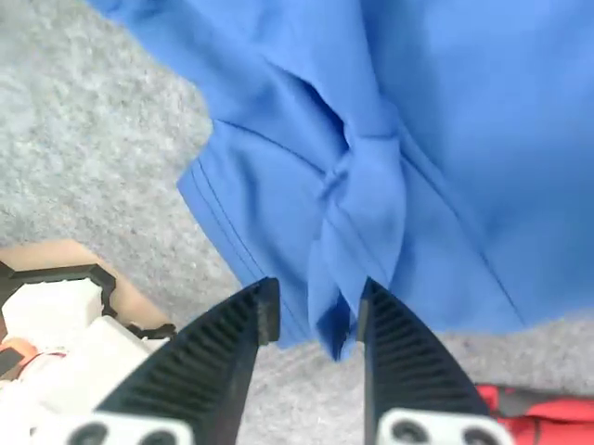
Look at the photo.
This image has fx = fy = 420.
Q1. Tell me how much more distant the point at x=428, y=176 is than the point at x=468, y=43. In cm, please. Format: JSON
A1. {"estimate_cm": 2.5}

Q2. Estimate how far from the lens the point at x=133, y=216 is. In cm, please. Format: JSON
A2. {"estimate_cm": 19.7}

Q3. Give me the depth of the point at x=243, y=73. In cm, please. Format: JSON
A3. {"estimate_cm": 14.7}

Q4. does the camera sit more than 30 cm from the point at x=479, y=73
Format: JSON
A4. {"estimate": false}

Q5. Distance of the point at x=346, y=99 from the lens? In cm, please. Format: JSON
A5. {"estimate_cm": 13.6}

Q6. Report the depth value at the point at x=344, y=84. In cm, please. Format: JSON
A6. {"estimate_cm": 13.4}

